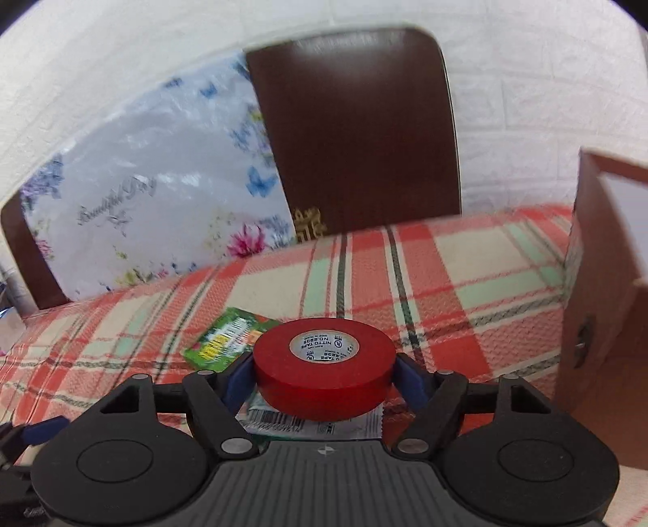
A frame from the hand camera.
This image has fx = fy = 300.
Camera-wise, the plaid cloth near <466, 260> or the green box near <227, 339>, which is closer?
Looks like the green box.
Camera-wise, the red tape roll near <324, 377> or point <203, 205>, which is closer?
Looks like the red tape roll near <324, 377>.
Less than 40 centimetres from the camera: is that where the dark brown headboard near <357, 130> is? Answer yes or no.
Yes.
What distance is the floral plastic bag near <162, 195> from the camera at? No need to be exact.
Somewhere near 32 centimetres.
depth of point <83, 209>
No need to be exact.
32 centimetres, roughly.
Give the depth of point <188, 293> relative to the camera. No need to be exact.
About 30 centimetres.
